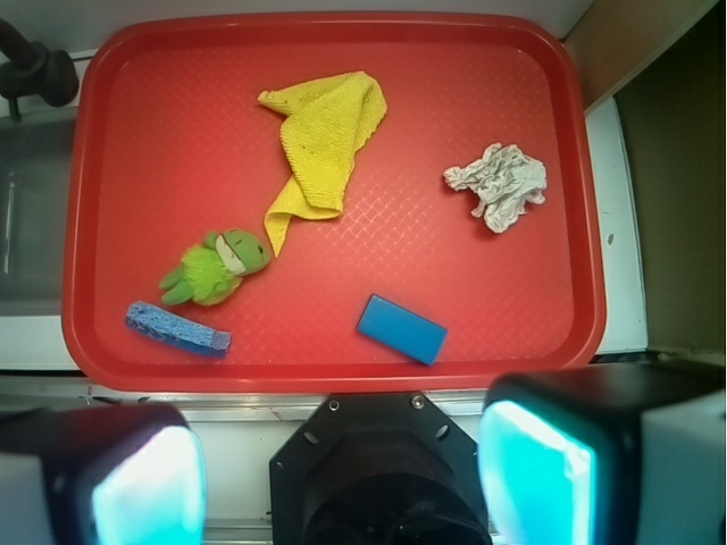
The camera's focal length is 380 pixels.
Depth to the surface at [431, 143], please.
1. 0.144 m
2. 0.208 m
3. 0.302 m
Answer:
3. 0.302 m
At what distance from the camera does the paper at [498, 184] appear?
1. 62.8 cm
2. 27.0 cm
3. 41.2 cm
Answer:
2. 27.0 cm
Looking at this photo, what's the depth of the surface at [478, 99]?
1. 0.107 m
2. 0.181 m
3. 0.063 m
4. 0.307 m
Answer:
4. 0.307 m
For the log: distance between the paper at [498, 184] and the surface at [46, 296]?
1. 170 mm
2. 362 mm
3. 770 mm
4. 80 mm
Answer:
2. 362 mm
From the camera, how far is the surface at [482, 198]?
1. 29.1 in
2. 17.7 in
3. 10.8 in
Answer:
3. 10.8 in
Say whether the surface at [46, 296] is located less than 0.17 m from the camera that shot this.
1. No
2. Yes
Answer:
1. No
